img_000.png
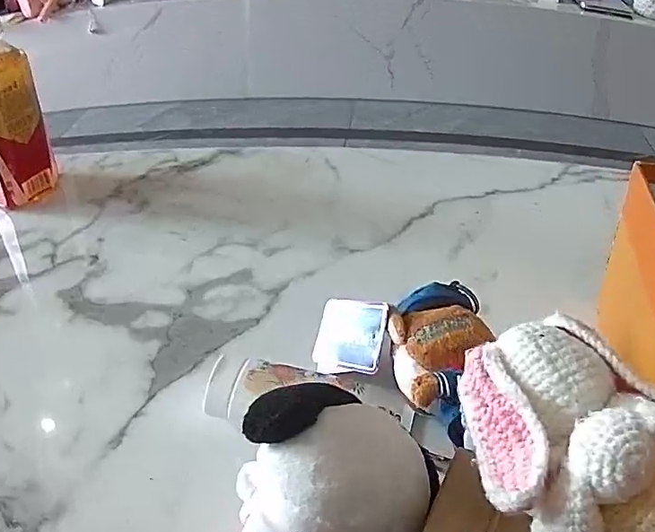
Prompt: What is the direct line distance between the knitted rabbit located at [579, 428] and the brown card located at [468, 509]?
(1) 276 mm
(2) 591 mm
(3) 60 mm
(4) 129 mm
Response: 3

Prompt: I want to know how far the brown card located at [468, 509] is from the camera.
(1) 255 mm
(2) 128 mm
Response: 1

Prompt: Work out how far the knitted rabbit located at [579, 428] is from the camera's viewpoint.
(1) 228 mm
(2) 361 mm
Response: 1

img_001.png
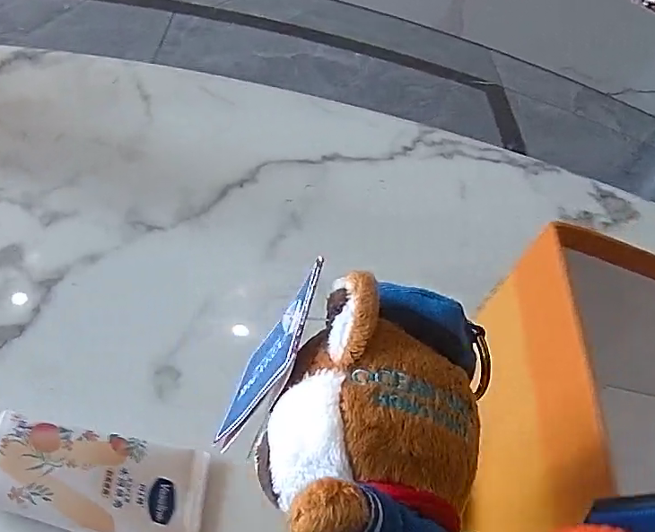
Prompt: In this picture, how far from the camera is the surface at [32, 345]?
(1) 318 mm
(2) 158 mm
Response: 1

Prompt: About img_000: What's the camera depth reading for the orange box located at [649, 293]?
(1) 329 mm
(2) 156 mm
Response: 1

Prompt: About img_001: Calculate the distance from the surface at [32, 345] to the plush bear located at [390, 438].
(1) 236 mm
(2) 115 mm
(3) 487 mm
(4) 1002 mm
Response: 1

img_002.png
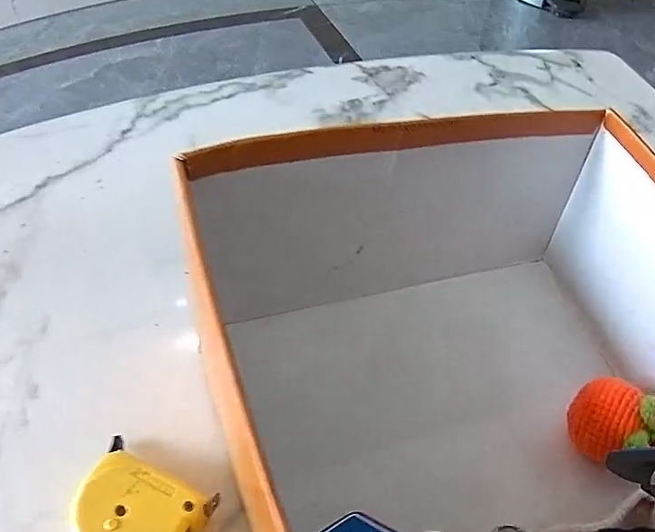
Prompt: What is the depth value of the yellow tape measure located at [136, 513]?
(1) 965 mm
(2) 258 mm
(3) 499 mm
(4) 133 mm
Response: 2

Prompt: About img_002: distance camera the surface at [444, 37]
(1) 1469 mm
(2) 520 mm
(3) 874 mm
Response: 1

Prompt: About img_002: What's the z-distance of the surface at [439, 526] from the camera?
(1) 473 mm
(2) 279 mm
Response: 2

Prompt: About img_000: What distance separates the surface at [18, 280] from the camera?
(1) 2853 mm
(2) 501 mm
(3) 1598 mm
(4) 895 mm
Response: 2

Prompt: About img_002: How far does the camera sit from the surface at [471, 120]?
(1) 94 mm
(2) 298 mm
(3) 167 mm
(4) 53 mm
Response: 2

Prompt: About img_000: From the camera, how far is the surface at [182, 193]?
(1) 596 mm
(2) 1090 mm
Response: 1

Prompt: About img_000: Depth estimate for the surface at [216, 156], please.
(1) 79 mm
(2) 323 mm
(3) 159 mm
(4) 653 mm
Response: 4

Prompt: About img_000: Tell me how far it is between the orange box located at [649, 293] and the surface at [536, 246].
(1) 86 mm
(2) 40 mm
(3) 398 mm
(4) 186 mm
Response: 4

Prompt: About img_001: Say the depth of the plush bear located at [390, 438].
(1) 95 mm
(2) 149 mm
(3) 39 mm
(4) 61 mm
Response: 2

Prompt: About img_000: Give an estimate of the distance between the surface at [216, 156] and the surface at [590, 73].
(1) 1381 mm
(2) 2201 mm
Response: 1

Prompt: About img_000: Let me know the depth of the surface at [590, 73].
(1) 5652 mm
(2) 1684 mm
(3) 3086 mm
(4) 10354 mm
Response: 2

